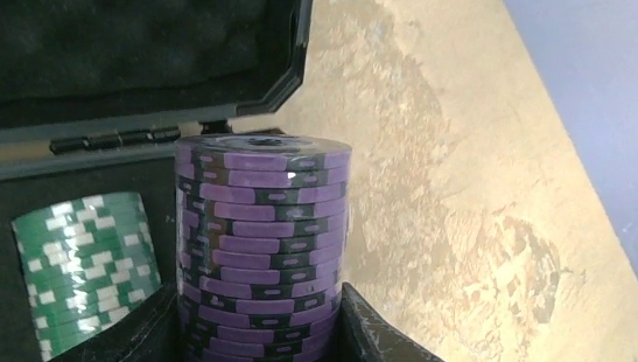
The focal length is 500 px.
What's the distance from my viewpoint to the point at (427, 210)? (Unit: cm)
30.0 centimeters

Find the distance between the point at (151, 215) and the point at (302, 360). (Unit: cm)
8.4 centimeters

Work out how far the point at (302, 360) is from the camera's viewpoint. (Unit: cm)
10.7 centimeters

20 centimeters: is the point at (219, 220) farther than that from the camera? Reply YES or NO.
NO

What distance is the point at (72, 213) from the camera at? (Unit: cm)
13.9 centimeters

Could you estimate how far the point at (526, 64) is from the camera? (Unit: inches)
14.8 inches

